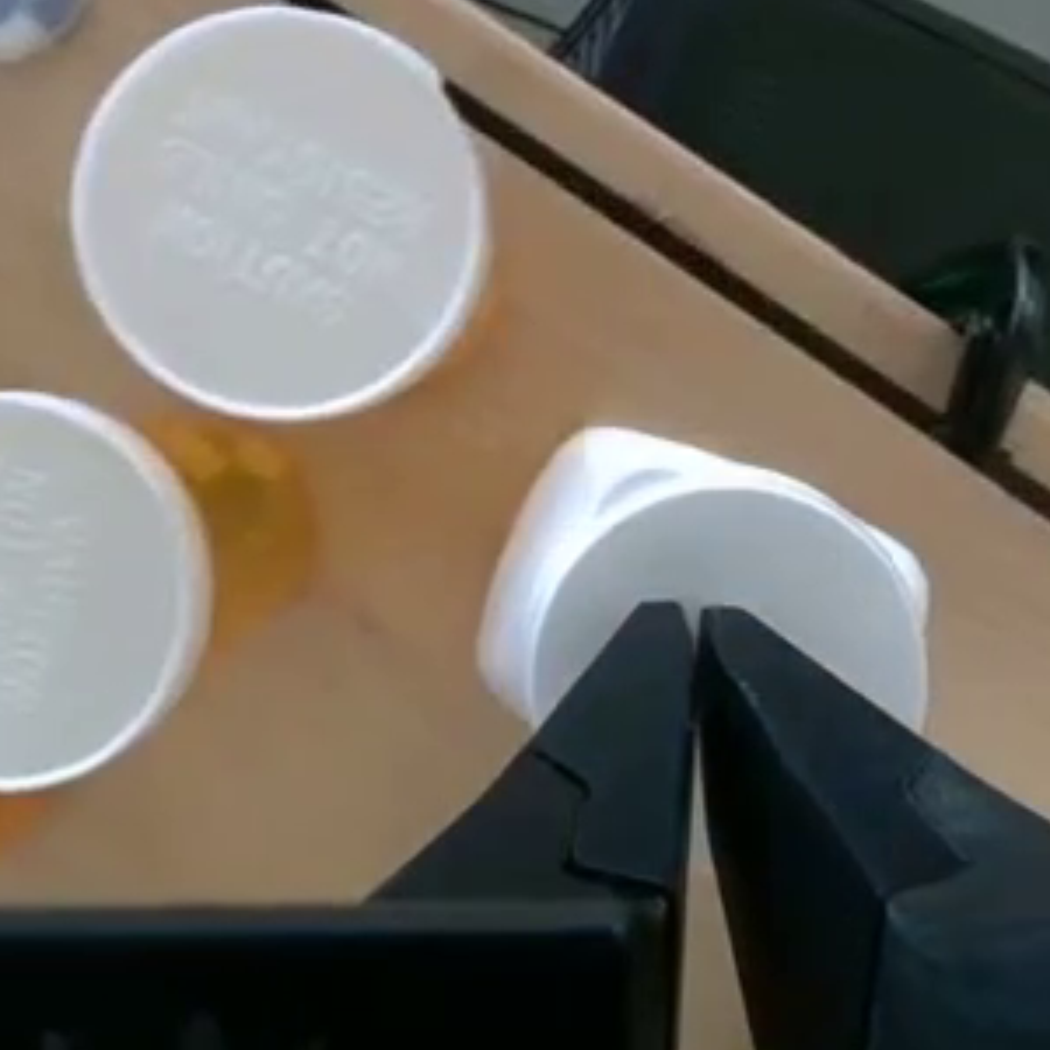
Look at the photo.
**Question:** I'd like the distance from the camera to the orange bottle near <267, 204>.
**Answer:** Roughly 0.124 m

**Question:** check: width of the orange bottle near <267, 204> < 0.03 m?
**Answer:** No

